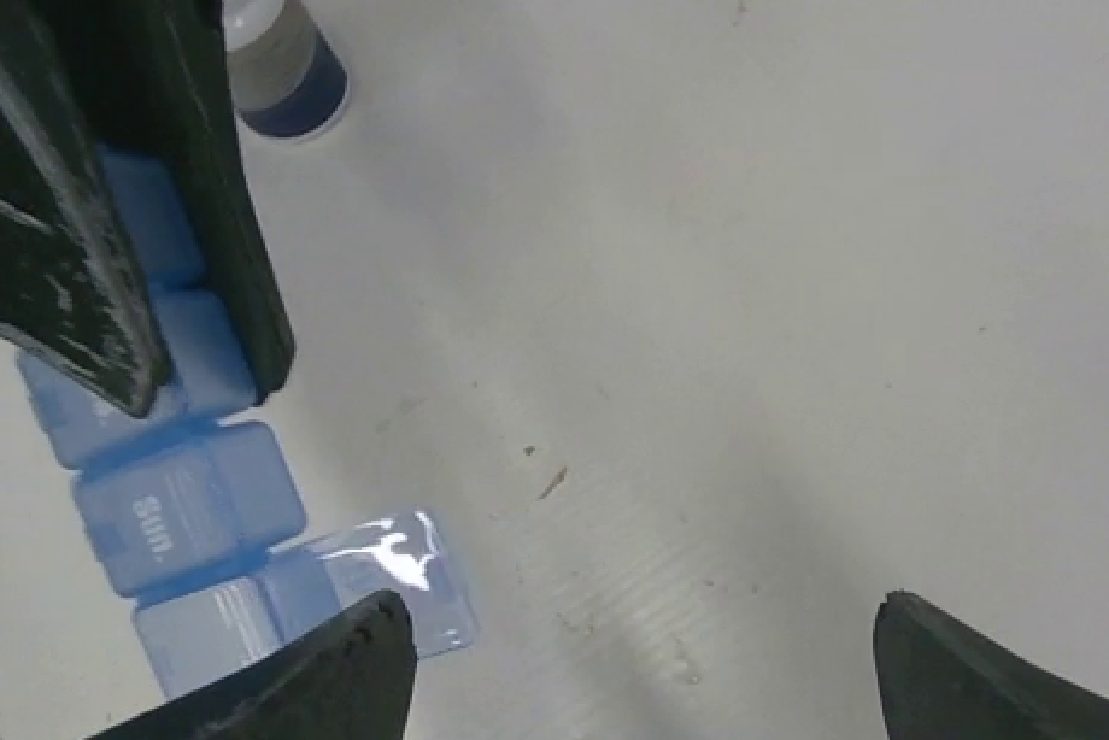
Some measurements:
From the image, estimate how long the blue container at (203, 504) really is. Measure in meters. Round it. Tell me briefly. Physically, the blue container at (203, 504) is about 0.04 m in length.
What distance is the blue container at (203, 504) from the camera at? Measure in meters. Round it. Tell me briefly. The blue container at (203, 504) appears at a camera distance of 0.18 m.
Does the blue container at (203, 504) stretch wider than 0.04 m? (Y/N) N
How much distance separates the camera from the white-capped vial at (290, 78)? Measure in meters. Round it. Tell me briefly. The z-distance from the camera to the white-capped vial at (290, 78) is 0.36 m.
